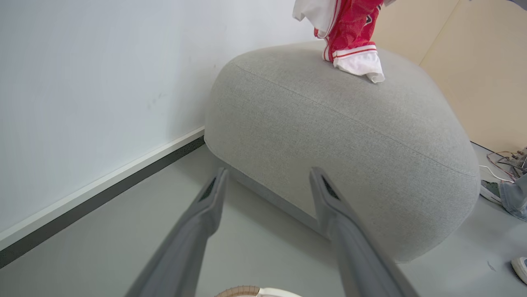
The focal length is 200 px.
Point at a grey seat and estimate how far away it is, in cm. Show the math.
Position in the image: (301, 116)
Edges: (212, 87), (479, 189)
Apparent size = √((479 - 212)² + (189 - 87)²) = 286 px
Real size ≈ 51.8 cm
Depth = focal length × real size / apparent size = 200 × 51.8 / 286 = 36.2 cm
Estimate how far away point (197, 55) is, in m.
0.491
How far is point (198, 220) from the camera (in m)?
0.073
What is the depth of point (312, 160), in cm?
36.9
